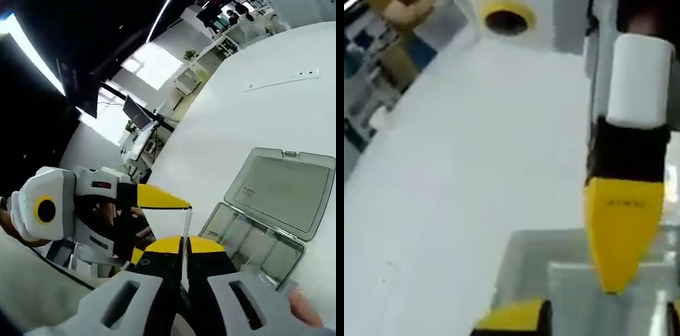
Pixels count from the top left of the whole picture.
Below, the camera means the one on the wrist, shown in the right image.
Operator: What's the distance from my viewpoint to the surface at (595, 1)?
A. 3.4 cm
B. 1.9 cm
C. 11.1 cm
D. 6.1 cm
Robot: C.
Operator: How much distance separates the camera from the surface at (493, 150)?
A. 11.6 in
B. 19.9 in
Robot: B.
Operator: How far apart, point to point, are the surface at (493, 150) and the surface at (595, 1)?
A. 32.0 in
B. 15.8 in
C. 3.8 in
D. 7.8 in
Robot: B.
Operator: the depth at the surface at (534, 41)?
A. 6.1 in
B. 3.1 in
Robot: A.
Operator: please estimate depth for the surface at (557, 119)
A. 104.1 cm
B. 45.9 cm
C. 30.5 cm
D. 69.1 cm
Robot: B.
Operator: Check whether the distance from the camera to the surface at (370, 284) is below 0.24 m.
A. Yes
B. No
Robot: B.
